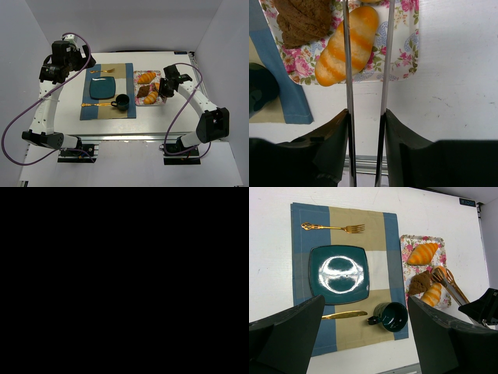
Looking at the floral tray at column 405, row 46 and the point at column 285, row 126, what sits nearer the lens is the floral tray at column 405, row 46.
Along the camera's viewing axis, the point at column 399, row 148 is 6.0cm out.
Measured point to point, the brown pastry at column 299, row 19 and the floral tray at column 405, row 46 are 14.0cm apart.
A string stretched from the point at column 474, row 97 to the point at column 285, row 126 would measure 37.6cm.
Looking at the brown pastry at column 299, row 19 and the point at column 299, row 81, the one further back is the point at column 299, row 81.
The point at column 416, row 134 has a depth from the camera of 8.6cm.
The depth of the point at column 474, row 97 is 23.9cm.
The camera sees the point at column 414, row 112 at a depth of 27.0cm.
